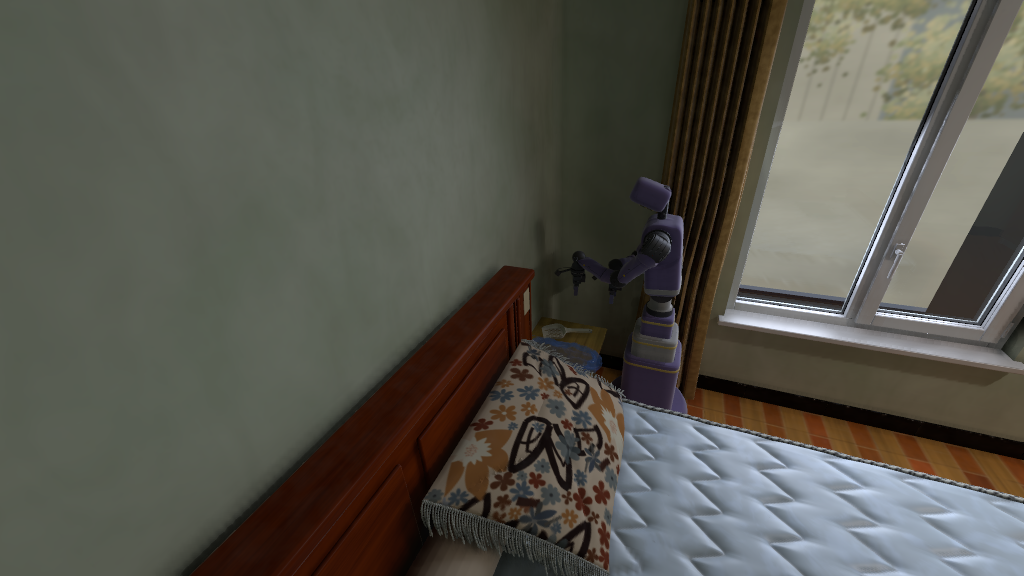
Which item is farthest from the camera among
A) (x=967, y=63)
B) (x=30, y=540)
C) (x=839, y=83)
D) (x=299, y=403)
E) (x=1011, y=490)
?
(x=839, y=83)

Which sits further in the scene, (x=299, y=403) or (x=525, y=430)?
(x=525, y=430)

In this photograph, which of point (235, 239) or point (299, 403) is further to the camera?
point (299, 403)

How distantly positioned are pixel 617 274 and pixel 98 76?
1.571 m

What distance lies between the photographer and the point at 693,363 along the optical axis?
2160mm

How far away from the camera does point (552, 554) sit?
3.262ft

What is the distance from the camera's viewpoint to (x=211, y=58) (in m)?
0.559

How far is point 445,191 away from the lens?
1.167m

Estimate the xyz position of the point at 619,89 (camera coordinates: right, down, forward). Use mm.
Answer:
(511, -943, 1820)

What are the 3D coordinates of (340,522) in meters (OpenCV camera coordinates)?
(-0.340, 0.465, 0.760)

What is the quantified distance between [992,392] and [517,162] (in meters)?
2.437

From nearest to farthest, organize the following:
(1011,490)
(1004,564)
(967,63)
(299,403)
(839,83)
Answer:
(299,403) < (1004,564) < (967,63) < (1011,490) < (839,83)

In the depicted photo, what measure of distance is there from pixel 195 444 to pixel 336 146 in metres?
0.585

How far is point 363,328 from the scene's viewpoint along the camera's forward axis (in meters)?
0.930

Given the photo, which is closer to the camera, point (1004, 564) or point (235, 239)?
point (235, 239)

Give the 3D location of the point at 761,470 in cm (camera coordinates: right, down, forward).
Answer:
(84.9, 62.1, 130.4)

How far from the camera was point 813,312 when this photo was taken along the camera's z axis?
79.29 inches

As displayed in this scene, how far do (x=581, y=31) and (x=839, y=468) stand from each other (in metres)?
2.018

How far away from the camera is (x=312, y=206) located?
2.461ft

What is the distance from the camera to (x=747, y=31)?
1.499 metres

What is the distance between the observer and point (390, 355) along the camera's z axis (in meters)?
1.040

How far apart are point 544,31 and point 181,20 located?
1.523 m

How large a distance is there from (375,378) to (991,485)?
8.956 feet
